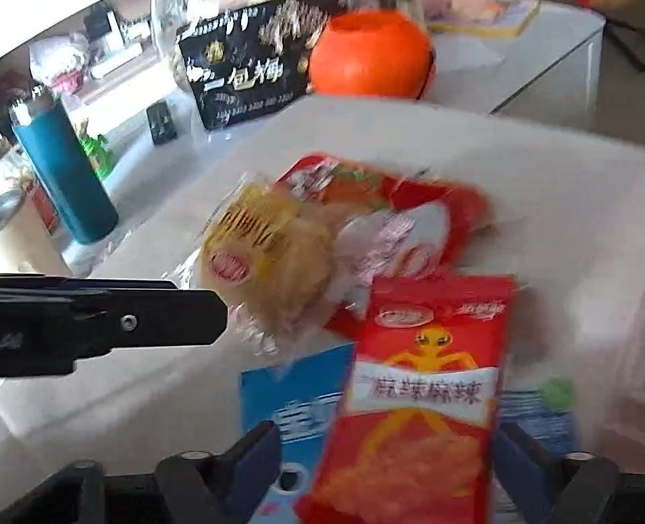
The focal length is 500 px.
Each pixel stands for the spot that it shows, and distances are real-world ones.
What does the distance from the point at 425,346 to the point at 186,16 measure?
0.676 m

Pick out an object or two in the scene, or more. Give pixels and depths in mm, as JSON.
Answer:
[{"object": "blue packet", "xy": [296, 398], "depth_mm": 196}, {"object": "teal flask", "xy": [63, 165], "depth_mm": 501}, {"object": "red spicy-snack packet", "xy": [411, 418], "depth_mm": 163}]

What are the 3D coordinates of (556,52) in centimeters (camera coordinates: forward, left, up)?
(71.2, -36.8, 35.4)

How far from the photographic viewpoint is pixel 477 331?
184mm

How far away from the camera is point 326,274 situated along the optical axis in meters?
0.223

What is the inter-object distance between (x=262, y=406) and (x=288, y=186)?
0.454 feet

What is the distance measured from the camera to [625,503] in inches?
2.77

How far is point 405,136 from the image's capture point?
13.51 inches

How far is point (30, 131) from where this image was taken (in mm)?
464

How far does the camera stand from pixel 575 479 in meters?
0.076

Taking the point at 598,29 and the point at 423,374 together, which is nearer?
the point at 423,374

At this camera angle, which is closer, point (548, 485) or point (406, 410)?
point (548, 485)

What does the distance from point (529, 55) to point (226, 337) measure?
0.702m

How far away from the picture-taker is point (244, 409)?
0.205 m

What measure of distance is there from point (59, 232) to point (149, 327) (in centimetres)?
54.1

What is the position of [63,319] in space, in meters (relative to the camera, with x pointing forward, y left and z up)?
(0.124, 0.071, -0.014)

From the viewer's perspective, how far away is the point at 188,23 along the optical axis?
2.033 feet

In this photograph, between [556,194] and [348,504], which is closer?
[348,504]
